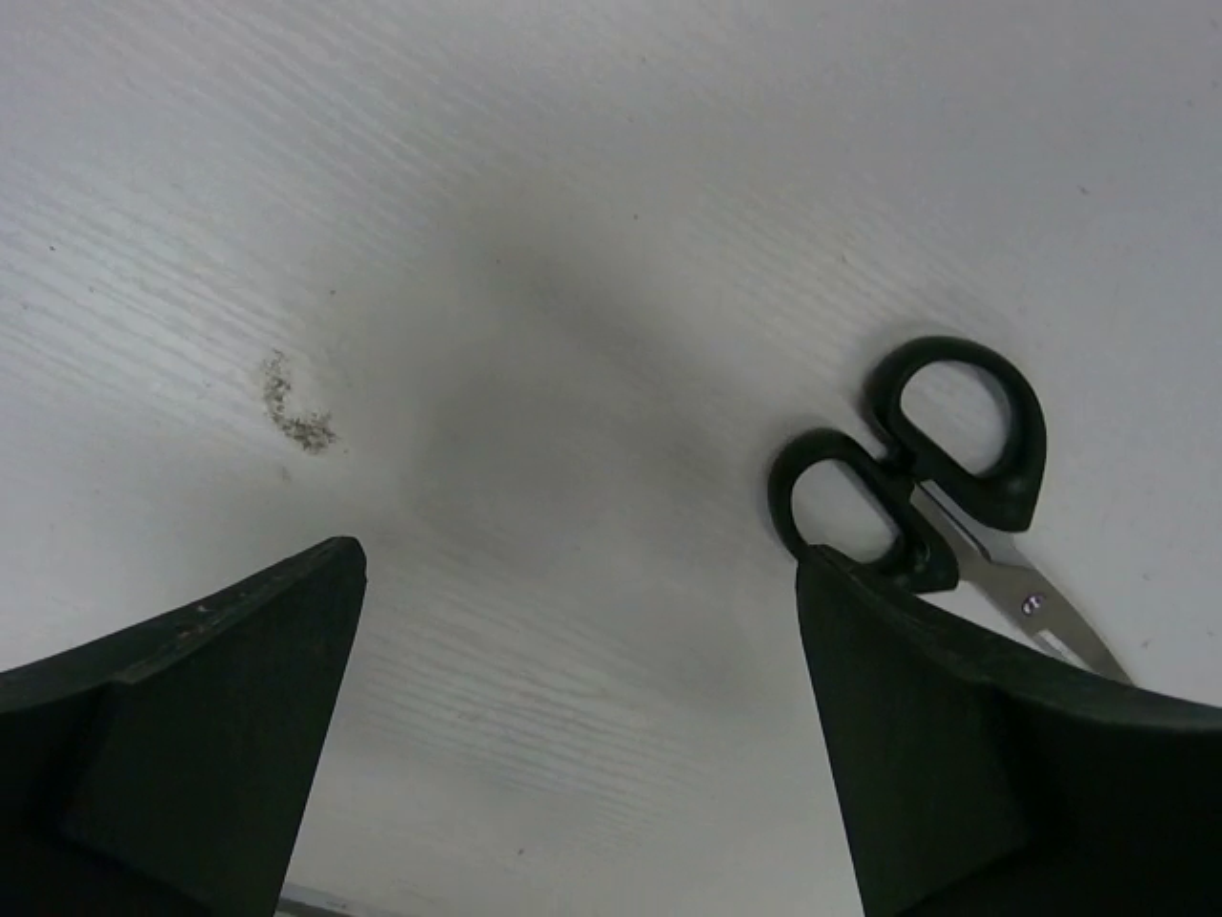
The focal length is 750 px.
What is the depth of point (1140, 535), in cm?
19.5
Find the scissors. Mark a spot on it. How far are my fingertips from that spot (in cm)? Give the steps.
Where the fingertips would meet: pixel (575, 555), depth ~ 14.9 cm
Scissors: pixel (957, 516), depth ~ 18.1 cm
Forward = object depth - fingertip depth = 18.1 - 14.9 = 3.2 cm
Right of the fingertips ~ 9.2 cm
Down from the fingertips ~ -0.6 cm
Distance = sqrt(forward**2 + right**2 + down**2) = sqrt(3.2**2 + 9.2**2 + (-0.6)**2) = 9.8 cm
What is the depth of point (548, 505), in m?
0.17
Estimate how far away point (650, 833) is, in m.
0.23
